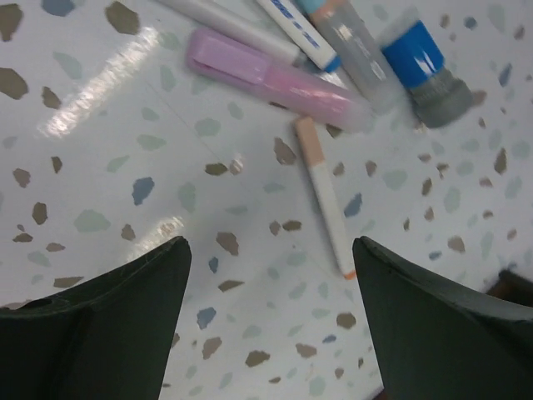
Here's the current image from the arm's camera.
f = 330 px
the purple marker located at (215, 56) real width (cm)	2.3
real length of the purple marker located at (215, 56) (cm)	12.3
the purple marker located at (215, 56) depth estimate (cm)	17.9
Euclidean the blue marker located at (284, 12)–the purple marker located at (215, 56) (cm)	4.8
